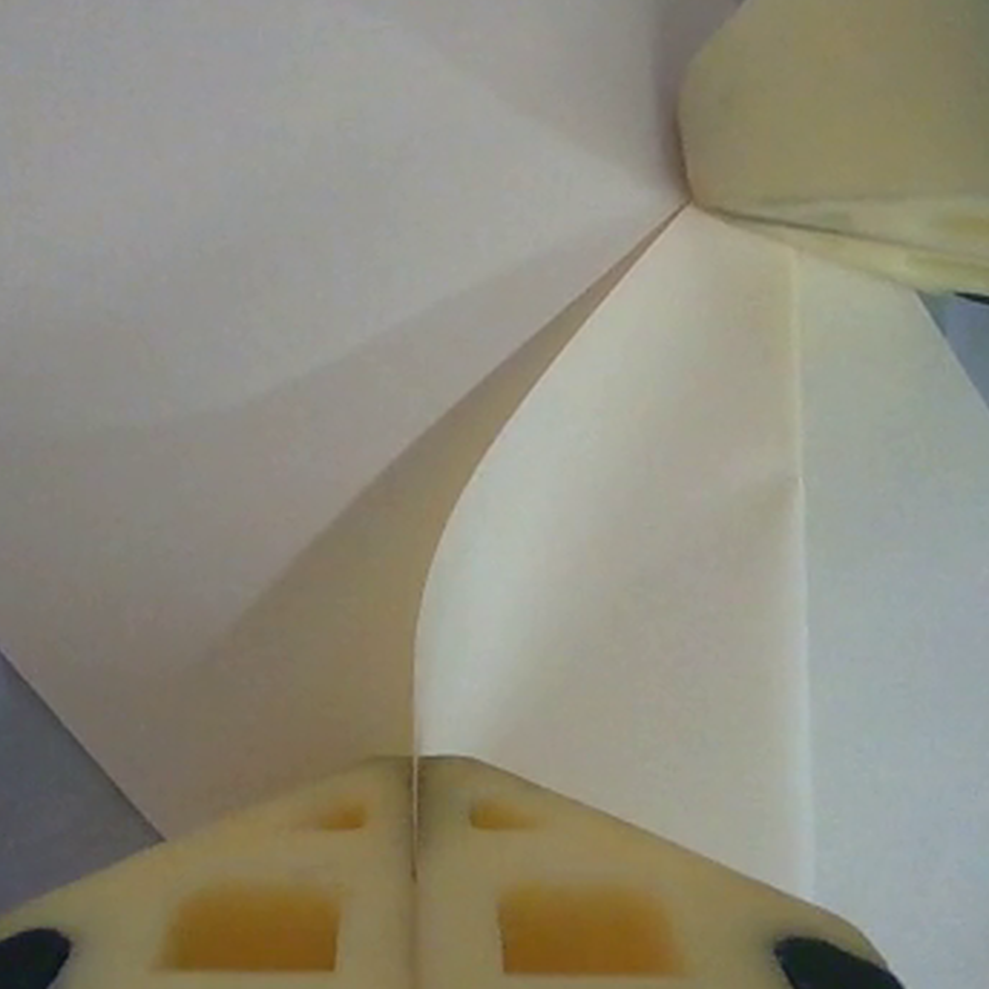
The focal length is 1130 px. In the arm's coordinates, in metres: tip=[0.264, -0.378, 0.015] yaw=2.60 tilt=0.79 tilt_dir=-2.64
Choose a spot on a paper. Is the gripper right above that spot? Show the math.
Paper: pixel (125, 102)
Where the gripper would land: (404, 745)
Error right in the image ≈ -0.027 m
Error up in the image ≈ 0.053 m
Image right, in the arm's axes = (cos(yaw), sin(yaw)) = (cos(2.60), sin(2.60)) = (-0.857, 0.516)
Image up, in the arm's axes = (-sin(yaw), cos(yaw)) = (-0.516, -0.857)
Move = error right × image right + error up × image up = -0.027 × (-0.857, 0.516) + 0.053 × (-0.516, -0.857) = (-0.004, -0.059) m
New position = tip + move = (0.264, -0.378) + (-0.004, -0.059) = (0.260, -0.437) m
Distance to move = √((-0.004)² + (-0.059)²) = 0.059 m
Lined up (within 0.02 m)? 0.059 ≥ 0.02, so no
